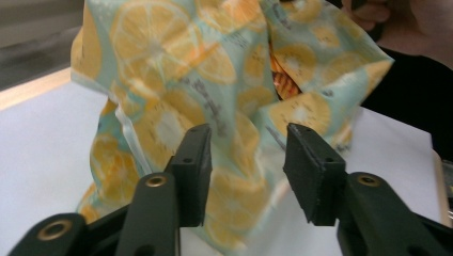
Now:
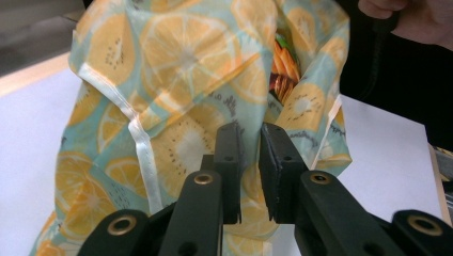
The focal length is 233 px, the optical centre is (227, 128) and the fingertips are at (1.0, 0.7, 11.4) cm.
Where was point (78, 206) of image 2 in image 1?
[111, 176]
